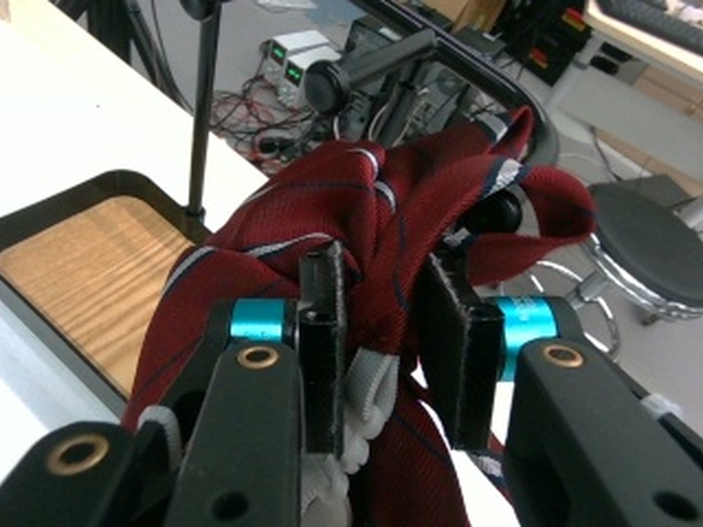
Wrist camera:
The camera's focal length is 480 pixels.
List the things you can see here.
A black gripper with blue bands, dark red striped fabric, a wood-patterned tray with a dark rim, white tables, a round stool, tangled wires and electronic equipment.
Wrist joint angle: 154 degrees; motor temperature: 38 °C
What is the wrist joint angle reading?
154 degrees
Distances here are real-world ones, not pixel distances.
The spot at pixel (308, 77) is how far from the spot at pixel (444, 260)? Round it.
2 inches
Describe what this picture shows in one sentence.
A robot gripper with two black jaws is at a piece of dark red striped fabric above a white table, with a cluttered lab in the background.
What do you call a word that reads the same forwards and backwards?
It is called a palindrome.
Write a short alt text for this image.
Black robot gripper at a bunched-up dark red striped cloth in a lab.
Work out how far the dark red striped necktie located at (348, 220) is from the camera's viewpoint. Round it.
4 inches
